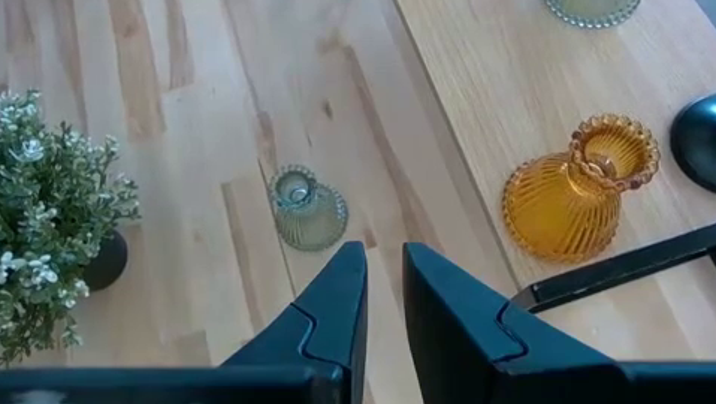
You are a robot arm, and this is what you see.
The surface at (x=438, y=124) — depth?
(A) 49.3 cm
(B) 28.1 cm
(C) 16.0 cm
A
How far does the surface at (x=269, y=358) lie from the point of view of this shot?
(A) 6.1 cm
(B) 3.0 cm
A
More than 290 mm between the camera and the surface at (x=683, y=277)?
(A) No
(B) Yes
B
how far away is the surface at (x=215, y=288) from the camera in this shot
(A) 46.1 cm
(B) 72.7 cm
A
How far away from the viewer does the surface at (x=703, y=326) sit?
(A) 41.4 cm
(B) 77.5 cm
A
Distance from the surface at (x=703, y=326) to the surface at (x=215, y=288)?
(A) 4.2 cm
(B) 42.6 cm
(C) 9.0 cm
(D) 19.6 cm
B
